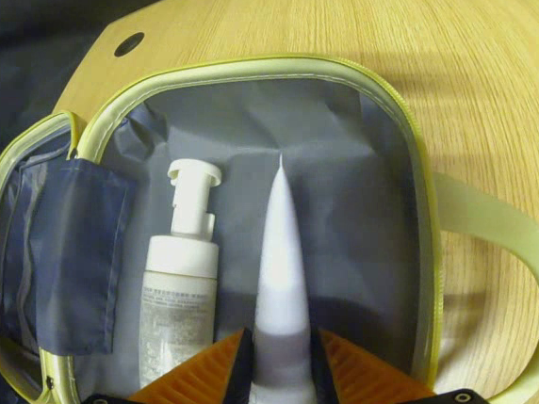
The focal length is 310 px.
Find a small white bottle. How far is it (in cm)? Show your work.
Position in the image: (182, 252)
Edges: (145, 271), (216, 276)
Span in pixels = sqrt((216 - 145)^2 + (276 - 271)^2) = 71 px
Physical span: about 4.2 cm
Distance from the camera = focal length * physical span / span in pixels = 310 * 4.2 / 71 = 18.3 cm
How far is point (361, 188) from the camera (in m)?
0.176
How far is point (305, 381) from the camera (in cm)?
12.7
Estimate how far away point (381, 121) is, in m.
0.164
